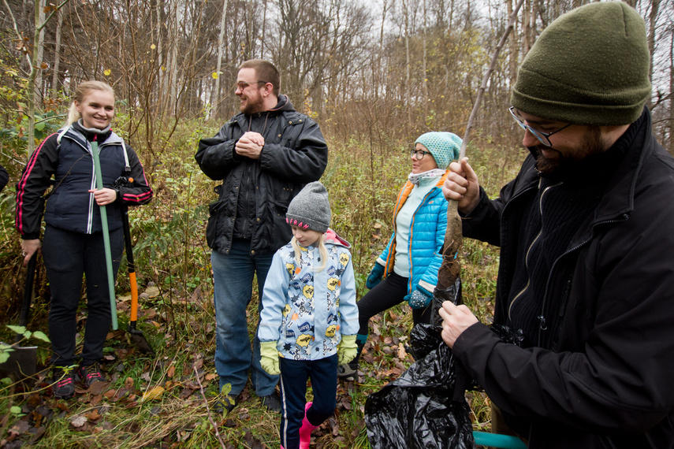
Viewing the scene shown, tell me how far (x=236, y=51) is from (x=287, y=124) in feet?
64.6

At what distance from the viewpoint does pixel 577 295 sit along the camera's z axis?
1.11 m

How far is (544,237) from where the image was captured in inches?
51.6

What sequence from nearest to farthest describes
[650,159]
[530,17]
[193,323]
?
[650,159]
[193,323]
[530,17]

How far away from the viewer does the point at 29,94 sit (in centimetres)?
295

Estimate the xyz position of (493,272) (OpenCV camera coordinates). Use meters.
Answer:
(2.28, 0.70, 5.27)

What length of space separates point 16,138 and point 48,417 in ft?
8.51

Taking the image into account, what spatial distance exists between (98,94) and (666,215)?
3.49 m

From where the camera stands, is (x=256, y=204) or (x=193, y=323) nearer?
(x=256, y=204)

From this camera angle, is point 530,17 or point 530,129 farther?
point 530,17

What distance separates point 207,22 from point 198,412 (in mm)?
4920

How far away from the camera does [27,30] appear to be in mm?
7227

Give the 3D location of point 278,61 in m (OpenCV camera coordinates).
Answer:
(-2.47, -6.92, 15.36)

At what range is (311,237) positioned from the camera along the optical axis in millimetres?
2275

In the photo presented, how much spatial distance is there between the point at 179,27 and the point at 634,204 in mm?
5526

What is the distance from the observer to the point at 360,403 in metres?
3.00

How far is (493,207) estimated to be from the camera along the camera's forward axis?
1760 mm

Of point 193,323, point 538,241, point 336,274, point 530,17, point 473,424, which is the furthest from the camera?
point 530,17

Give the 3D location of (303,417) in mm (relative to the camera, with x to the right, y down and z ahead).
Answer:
(-220, 1257, 2359)

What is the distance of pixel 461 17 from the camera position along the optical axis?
20734 mm

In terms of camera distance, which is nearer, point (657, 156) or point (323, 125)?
point (657, 156)

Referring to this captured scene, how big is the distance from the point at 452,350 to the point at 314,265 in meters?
1.11

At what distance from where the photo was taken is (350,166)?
24.7 feet
